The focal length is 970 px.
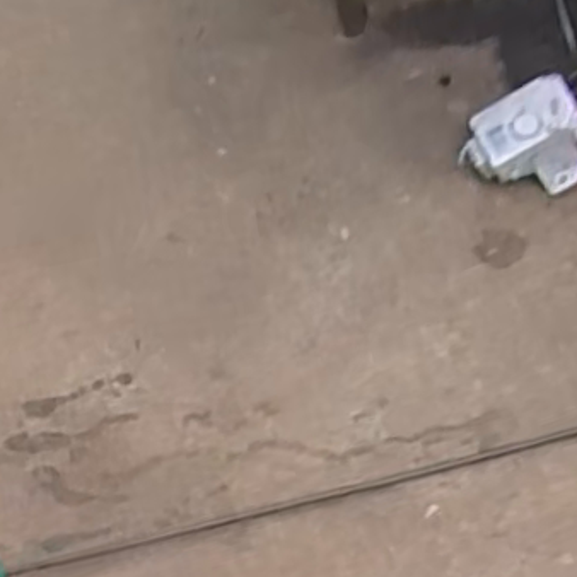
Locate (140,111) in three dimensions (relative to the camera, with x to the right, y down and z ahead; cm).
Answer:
(-14.6, -17.5, 96.8)

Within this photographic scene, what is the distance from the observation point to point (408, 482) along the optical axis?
29.56 inches

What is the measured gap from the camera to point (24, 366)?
831 millimetres

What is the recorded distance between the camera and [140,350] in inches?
32.91

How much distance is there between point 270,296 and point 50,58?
371 mm

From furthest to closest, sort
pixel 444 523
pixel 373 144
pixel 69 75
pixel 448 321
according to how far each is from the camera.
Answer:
pixel 69 75
pixel 373 144
pixel 448 321
pixel 444 523

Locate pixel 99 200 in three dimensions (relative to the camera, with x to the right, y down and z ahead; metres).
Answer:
(-0.177, -0.082, 0.915)

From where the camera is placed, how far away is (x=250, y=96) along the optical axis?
965mm

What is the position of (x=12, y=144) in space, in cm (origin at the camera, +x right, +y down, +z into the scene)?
(-27.0, -14.1, 95.7)

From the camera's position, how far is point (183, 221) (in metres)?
0.897

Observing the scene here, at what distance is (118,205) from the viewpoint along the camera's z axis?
90.9 centimetres

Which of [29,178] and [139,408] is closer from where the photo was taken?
[139,408]

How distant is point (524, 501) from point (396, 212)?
0.911ft

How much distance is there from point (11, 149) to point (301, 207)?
0.296m

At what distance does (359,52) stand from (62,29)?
1.030ft

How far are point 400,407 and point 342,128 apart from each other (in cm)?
28.5

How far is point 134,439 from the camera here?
2.622 feet

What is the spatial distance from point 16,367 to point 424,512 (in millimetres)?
366

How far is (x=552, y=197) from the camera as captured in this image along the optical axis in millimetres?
847

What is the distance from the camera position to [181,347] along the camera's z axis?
32.87 inches

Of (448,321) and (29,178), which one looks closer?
(448,321)

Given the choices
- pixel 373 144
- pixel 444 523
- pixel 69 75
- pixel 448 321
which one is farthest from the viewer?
pixel 69 75

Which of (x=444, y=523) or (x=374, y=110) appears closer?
(x=444, y=523)
